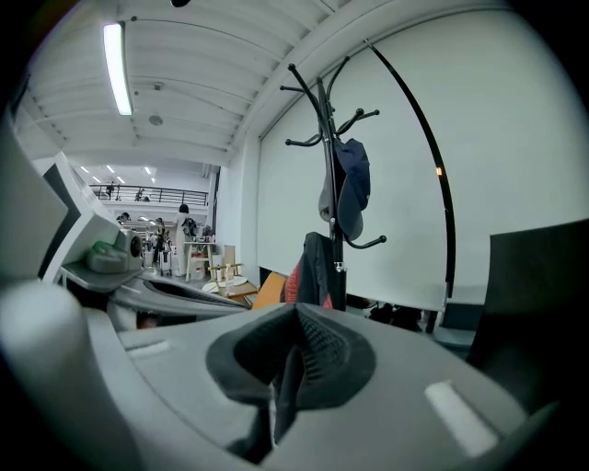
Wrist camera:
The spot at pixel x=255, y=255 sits 1.7 metres from the camera.
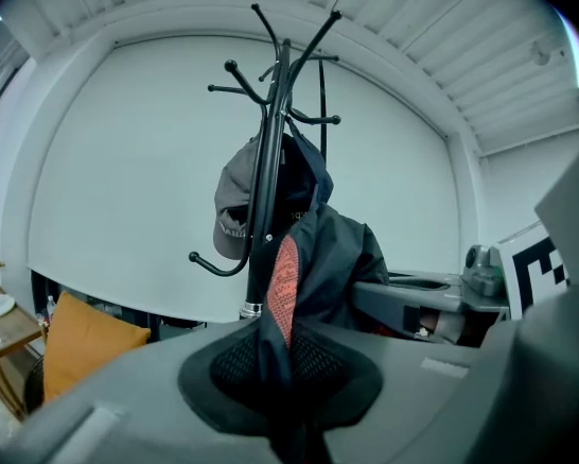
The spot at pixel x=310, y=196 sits 0.3 metres from the camera.
